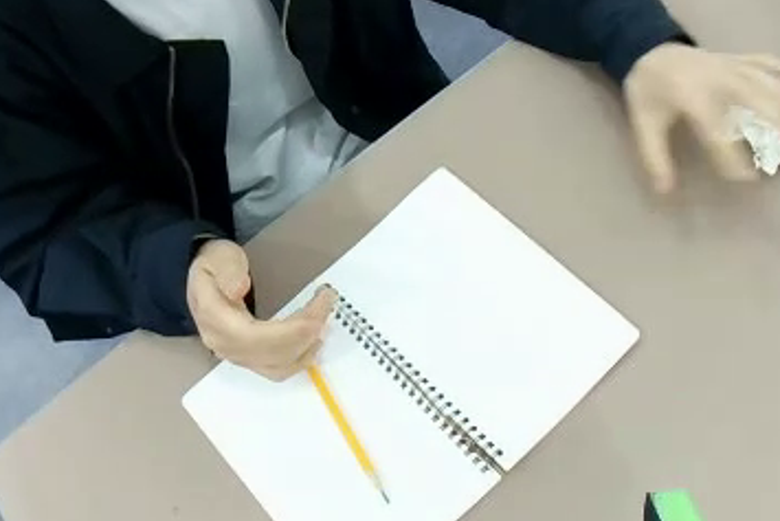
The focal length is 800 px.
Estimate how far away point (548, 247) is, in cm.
59.4
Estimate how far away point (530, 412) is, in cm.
54.6
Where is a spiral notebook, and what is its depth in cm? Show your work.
Pixel: (466, 341)
Endpoints: (264, 509), (547, 255)
Span in pixels = sqrt((547 - 264)^2 + (509 - 255)^2) = 380 px
Real span ≈ 28.1 cm
Distance = focal length * real span / span in pixels = 800 * 28.1 / 380 = 59.2 cm
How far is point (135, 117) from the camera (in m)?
0.653
